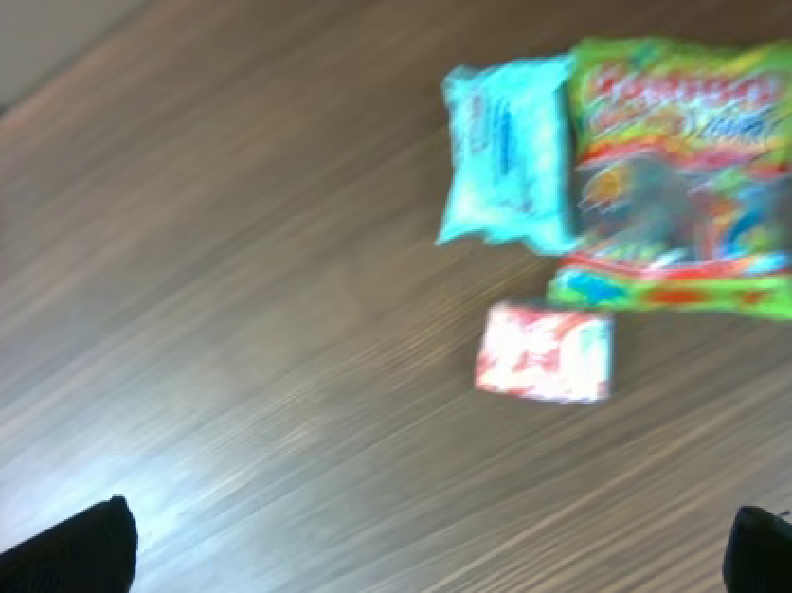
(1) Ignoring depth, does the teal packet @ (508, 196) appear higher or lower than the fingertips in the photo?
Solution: Higher.
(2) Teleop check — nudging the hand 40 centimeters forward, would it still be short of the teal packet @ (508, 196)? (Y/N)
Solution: N.
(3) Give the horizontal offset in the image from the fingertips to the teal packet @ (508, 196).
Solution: Right: 4.8 centimeters.
